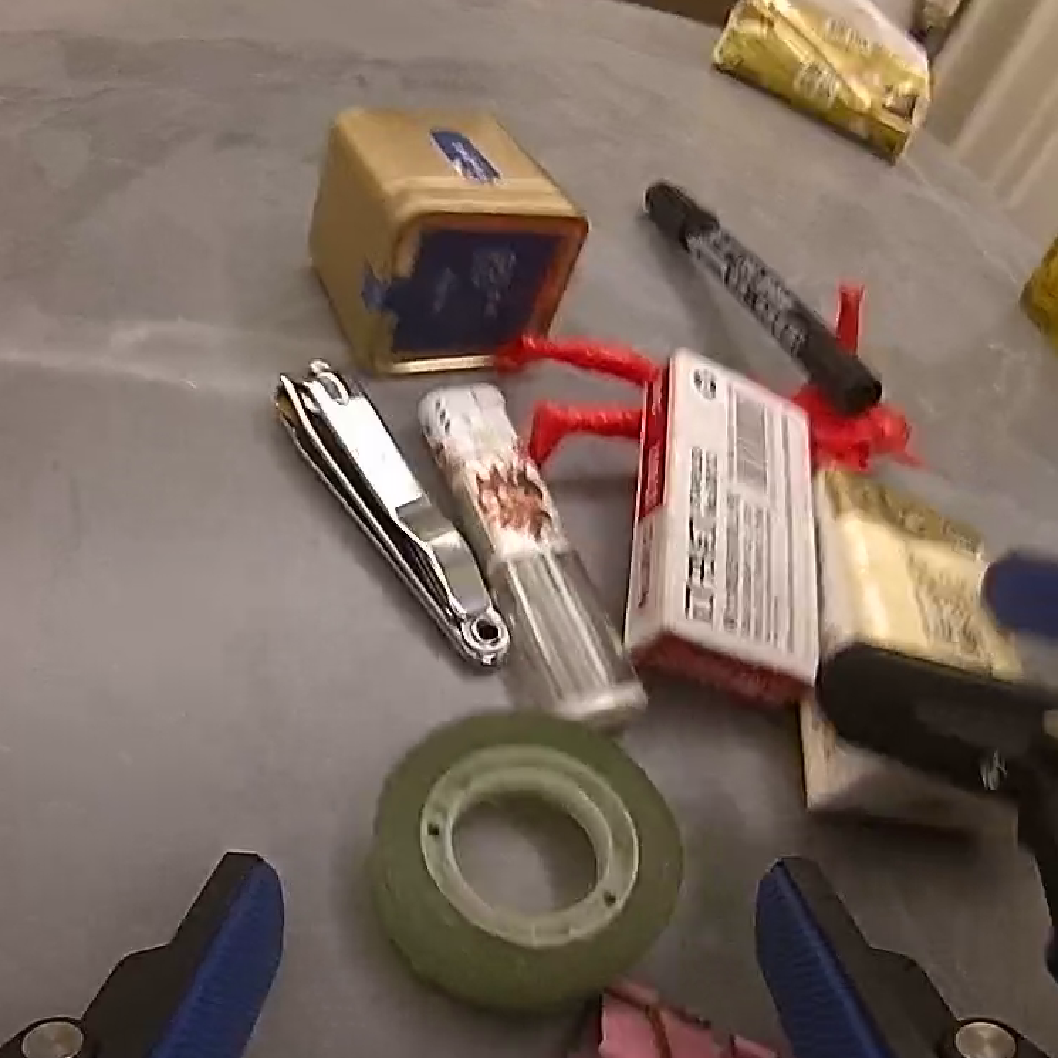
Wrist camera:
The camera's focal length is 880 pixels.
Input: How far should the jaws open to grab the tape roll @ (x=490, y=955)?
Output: 4.9 cm
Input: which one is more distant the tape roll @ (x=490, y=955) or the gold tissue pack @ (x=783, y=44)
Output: the gold tissue pack
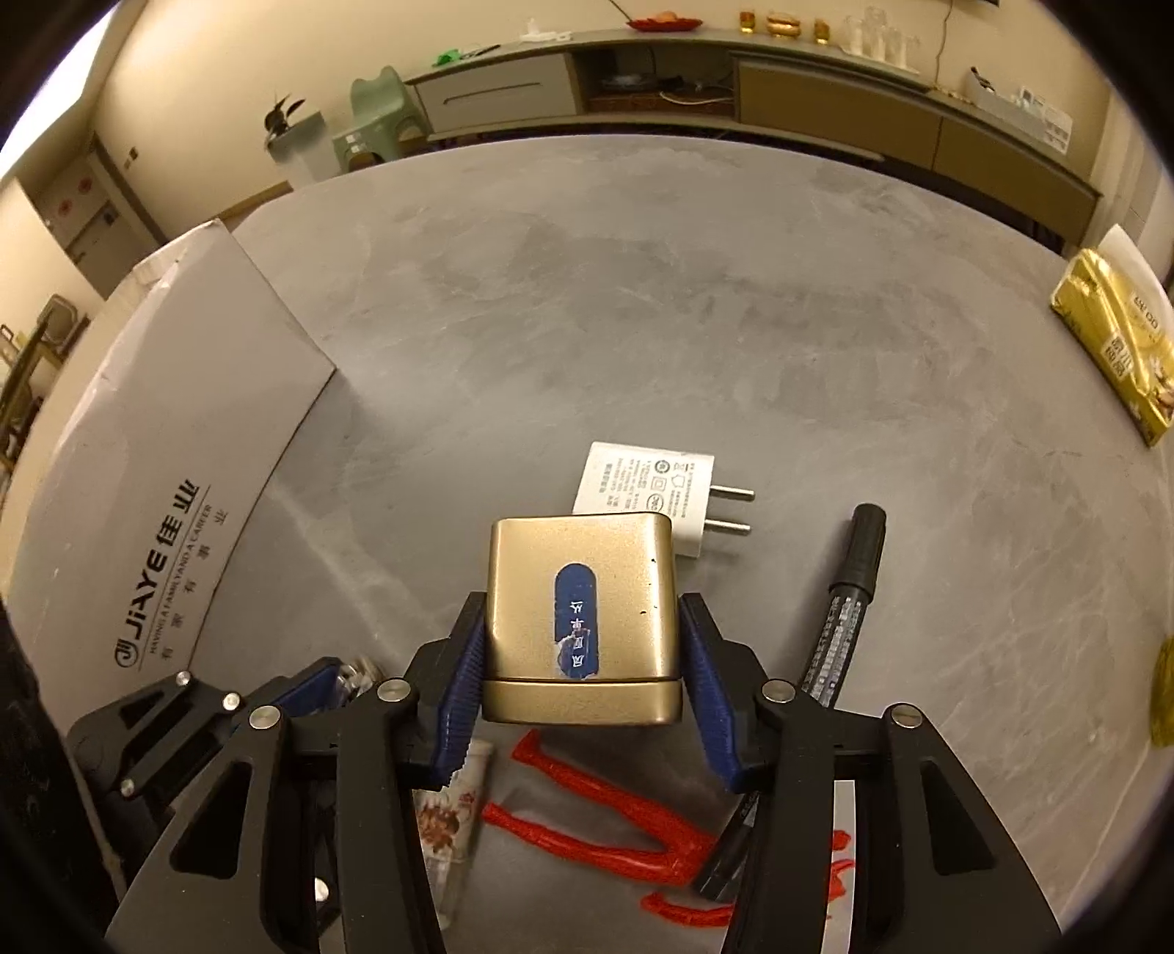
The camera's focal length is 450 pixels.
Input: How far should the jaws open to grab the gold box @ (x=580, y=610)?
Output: 4.5 cm
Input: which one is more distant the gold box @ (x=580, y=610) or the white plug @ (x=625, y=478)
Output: the white plug
